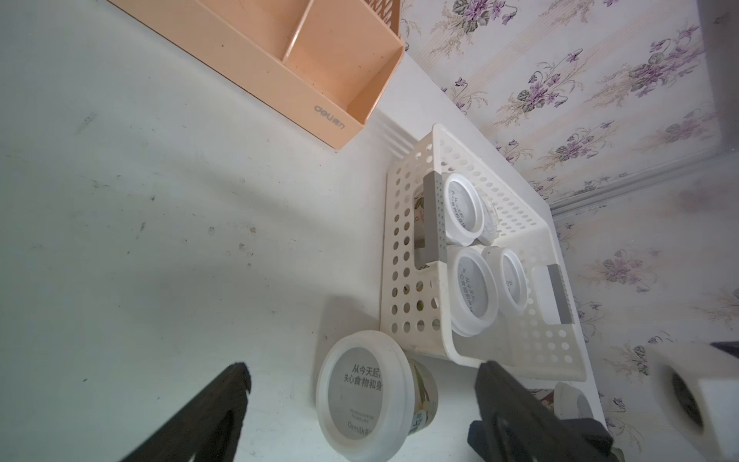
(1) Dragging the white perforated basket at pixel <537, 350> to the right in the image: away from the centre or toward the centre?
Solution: Away from the centre
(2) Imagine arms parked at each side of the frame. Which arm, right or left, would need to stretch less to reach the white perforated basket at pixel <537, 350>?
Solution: Right
